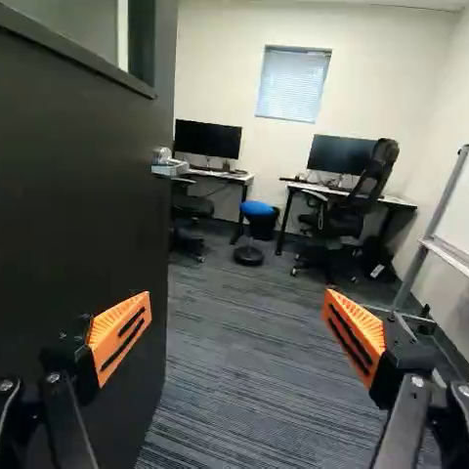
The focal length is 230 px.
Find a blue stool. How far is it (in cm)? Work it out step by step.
Position in the image: (258, 214)
Endpoints: (251, 264), (260, 203)
Size in pixels = sqrt((260 - 251)^2 + (264 - 203)^2) = 62 px
Actual size: about 61.3 cm
Depth = focal length * actual size / size in pixels = 230 * 61.3 / 62 = 227.4 cm
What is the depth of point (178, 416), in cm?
97.8
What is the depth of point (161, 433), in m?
0.913
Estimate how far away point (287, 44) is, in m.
2.468
